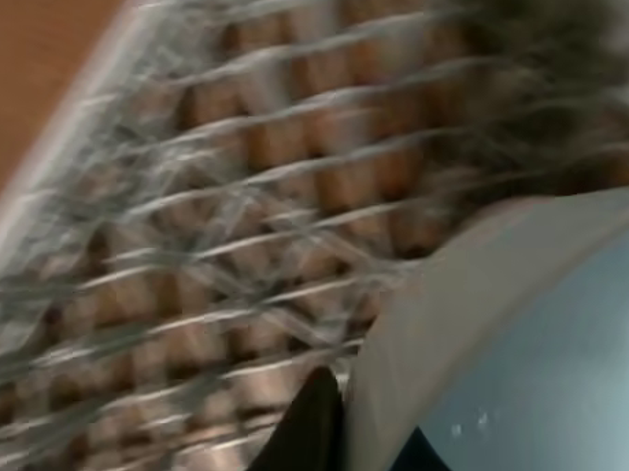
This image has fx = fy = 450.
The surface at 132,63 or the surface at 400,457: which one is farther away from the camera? the surface at 132,63
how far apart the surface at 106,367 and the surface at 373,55 26.0 cm
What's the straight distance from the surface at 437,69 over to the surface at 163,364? 25.4 cm
